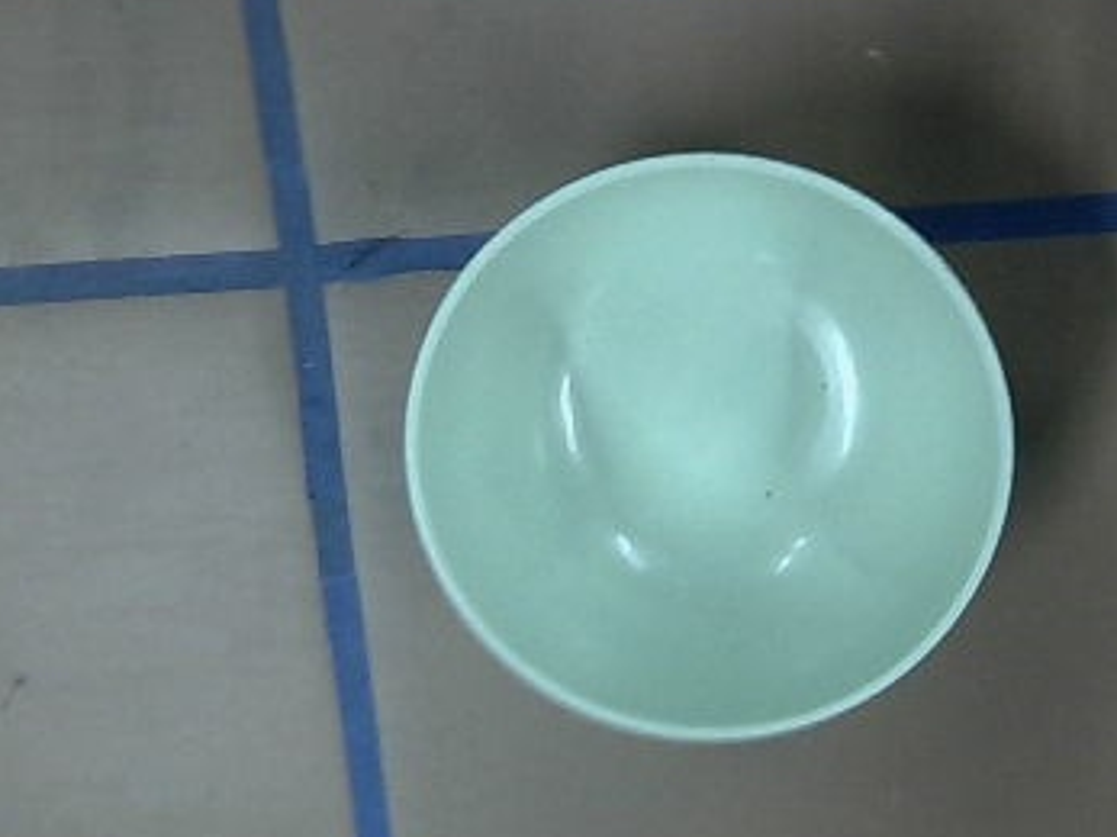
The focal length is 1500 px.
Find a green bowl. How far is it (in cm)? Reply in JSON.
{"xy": [709, 420], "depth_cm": 38.3}
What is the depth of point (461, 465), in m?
0.350
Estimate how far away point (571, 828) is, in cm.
41.7
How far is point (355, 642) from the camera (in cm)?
40.6
